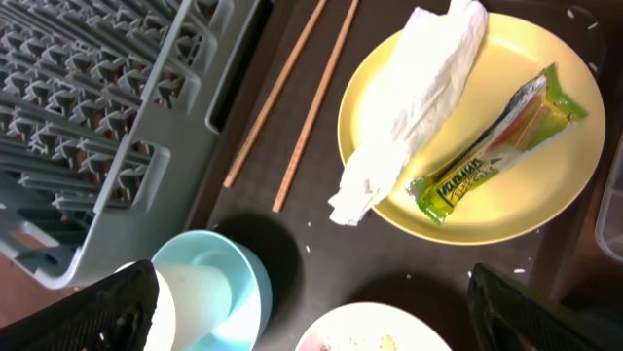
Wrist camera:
[request] For this frame, decide whether the end effector is aligned with the napkin @ [414, 97] to within 2 inches. True or false?
[reply] false
[request] how far left-right is the green-and-yellow wrapper @ [541, 112] relative to the hand
(Unit: inches)
[reply] right 6.7 inches
[request] How far sideways must you move the gripper to be aligned with the dish rack @ [118, 64] (inches)?
[reply] left 9.5 inches
